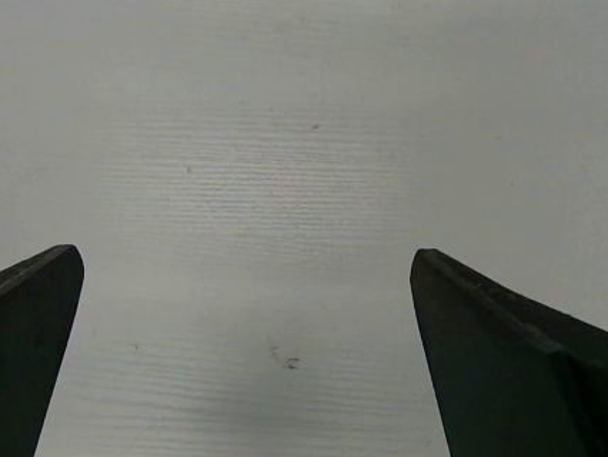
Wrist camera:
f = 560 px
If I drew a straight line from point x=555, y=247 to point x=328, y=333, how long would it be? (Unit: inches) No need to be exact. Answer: approx. 5 in
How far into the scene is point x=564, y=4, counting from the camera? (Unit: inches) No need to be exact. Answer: approx. 13 in
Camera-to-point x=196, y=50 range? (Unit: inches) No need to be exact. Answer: approx. 12 in
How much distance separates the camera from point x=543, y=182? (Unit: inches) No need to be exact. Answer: approx. 12 in
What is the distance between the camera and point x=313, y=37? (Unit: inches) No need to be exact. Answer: approx. 12 in
